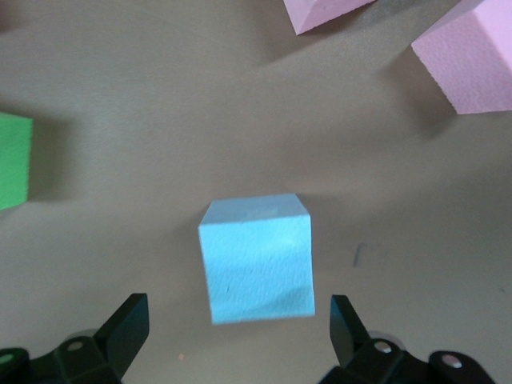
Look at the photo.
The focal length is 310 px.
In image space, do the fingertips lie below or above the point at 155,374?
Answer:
Above.
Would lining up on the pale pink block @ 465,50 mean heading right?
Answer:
Yes.
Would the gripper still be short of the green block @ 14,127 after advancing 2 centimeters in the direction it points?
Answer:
Yes.
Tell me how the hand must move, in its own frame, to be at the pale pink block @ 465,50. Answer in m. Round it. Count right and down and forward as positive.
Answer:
0.12, -0.14, 0.02
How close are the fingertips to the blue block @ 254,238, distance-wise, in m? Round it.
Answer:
0.04
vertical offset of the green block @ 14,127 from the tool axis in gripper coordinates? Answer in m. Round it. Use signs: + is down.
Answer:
-0.10
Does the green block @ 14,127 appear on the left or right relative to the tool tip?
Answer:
left
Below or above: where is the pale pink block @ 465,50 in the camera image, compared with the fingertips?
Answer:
Above.
